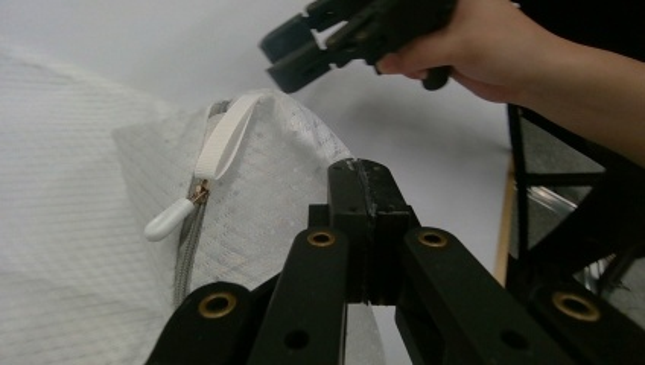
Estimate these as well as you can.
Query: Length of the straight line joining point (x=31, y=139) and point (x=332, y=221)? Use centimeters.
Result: Between point (x=31, y=139) and point (x=332, y=221), the distance is 24.5 cm.
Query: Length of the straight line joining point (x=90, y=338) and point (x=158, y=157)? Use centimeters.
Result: Between point (x=90, y=338) and point (x=158, y=157), the distance is 11.4 cm.
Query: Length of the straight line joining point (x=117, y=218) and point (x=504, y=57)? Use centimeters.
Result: Between point (x=117, y=218) and point (x=504, y=57), the distance is 28.4 cm.
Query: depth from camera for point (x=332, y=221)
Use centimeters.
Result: From the lens, point (x=332, y=221) is about 8.7 cm away.
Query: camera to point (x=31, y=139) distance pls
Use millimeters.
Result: Point (x=31, y=139) appears at a camera distance of 222 mm.
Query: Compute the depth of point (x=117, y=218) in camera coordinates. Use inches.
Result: The depth of point (x=117, y=218) is 8.3 in.
